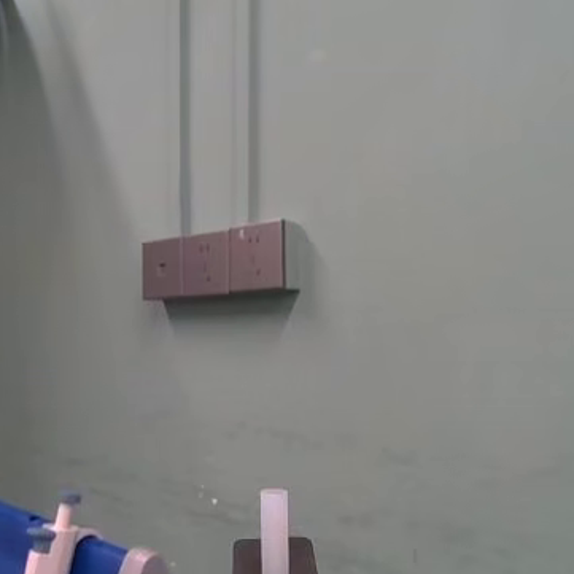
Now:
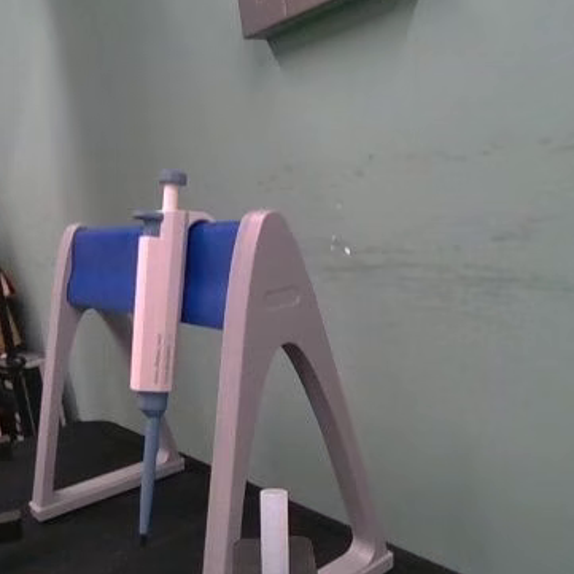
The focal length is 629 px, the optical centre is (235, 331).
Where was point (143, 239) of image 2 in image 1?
[33, 554]
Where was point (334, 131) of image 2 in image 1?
[212, 394]
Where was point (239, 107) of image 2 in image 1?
[130, 349]
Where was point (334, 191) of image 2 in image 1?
[207, 446]
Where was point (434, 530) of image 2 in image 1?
out of view
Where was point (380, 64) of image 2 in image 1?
[257, 351]
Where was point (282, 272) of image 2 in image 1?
out of view
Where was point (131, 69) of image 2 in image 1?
[33, 286]
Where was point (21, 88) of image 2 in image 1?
out of view
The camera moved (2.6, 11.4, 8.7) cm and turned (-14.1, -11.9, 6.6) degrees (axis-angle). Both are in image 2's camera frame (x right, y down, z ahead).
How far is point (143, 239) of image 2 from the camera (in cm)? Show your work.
Match in image 1: (33, 554)
Lens distortion: small
Corrected for the turn = (33, 554) rotated by (14.1, 11.9, -6.6) degrees = (193, 398)
Parallax in y = 398 - 239 = 159 px
Pixels from centre = 398 - 331 = 67 px
Depth = (focal length × move down - pixels from centre × move ahead) / parallax = (629 × 11.4 - 67 × 8.7) / 159 = (7170.6 - 582.9) / 159 = 6587.7 / 159 = 41.4 cm
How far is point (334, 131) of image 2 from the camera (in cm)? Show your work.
Match in image 1: (212, 394)
Lens distortion: small
Corrected for the turn = (212, 394) rotated by (14.1, 11.9, -6.6) degrees = (343, 232)
Parallax in y = 232 - 131 = 101 px
Pixels from centre = 232 - 331 = -99 px
Depth = (focal length × move down - pixels from centre × move ahead) / parallax = (629 × 11.4 - (-99) × 8.7) / 101 = (7170.6 - (-861.3)) / 101 = 8031.9 / 101 = 79.5 cm
